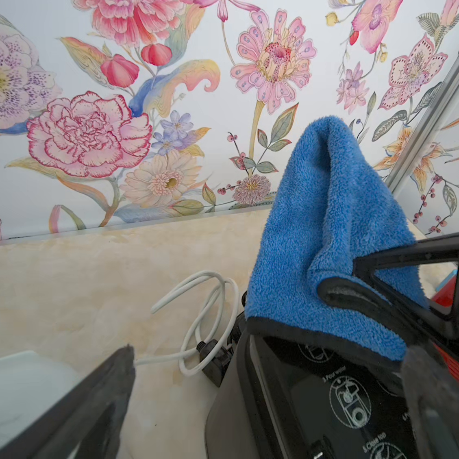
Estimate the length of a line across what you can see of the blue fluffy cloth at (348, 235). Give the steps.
Real size ≈ 8.2 cm
Opposite edges: (268, 220), (400, 245)
Size in the image = √((400 - 268)² + (245 - 220)²) = 134 px
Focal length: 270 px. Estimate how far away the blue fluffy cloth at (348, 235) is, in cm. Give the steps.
Depth = focal length × real size / size in the image = 270 × 8.2 / 134 = 16.5 cm
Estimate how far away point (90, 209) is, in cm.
46.7
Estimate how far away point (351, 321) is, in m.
0.154
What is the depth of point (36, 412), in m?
0.116
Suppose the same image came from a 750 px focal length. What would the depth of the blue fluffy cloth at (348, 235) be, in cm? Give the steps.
Depth = focal length × real size / size in the image = 750 × 8.2 / 134 = 45.9 cm
